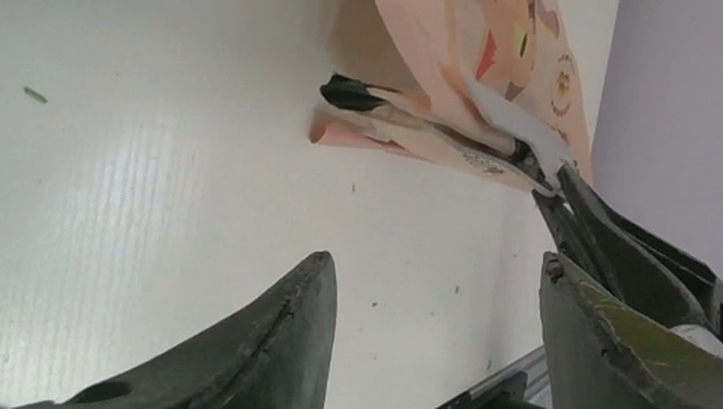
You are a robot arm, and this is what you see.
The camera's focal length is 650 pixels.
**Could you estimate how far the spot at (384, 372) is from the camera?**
18.5in or so.

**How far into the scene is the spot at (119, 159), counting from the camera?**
It's roughly 9.9in from the lens.

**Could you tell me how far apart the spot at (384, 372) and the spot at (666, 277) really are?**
Around 11.7in.

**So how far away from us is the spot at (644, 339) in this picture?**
Approximately 3.5in.

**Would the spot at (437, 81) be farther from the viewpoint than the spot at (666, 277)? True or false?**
True

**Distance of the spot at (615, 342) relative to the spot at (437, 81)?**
They're about 6.6in apart.

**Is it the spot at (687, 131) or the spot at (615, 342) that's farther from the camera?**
The spot at (687, 131) is the more distant one.

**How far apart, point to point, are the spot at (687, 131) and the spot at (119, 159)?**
About 32.3in, straight-line.

